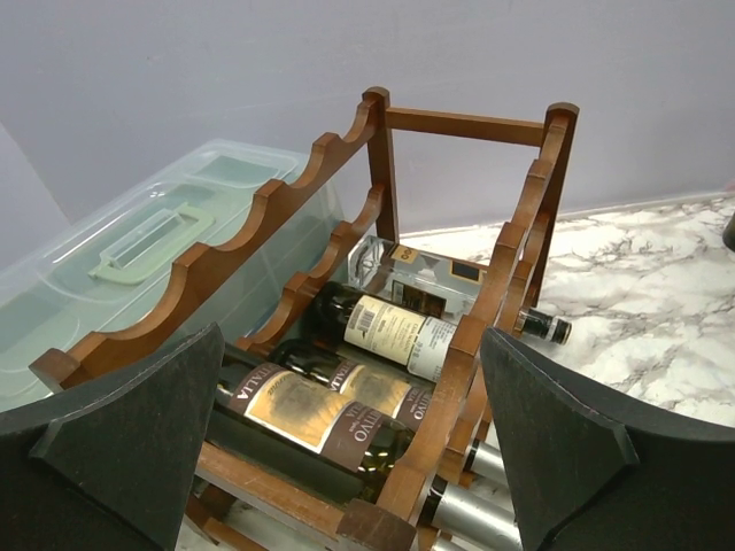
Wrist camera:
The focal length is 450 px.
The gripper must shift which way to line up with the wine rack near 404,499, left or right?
Confirmed: right.

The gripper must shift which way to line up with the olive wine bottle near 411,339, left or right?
Confirmed: right.

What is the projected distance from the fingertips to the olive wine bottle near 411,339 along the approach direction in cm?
Approx. 18.3 cm.

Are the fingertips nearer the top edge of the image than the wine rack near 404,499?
Yes.

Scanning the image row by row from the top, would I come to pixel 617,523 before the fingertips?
No.

